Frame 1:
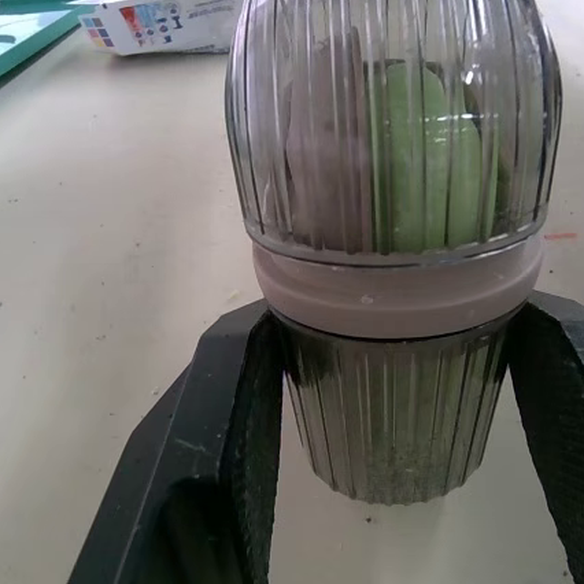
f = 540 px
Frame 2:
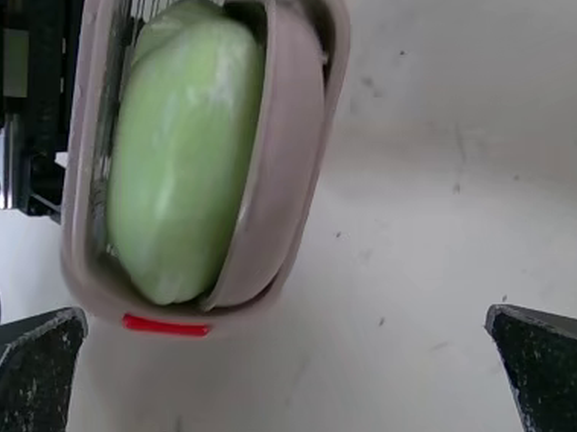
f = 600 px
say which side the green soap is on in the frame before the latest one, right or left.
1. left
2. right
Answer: 2
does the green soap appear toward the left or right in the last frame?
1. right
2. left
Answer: 2
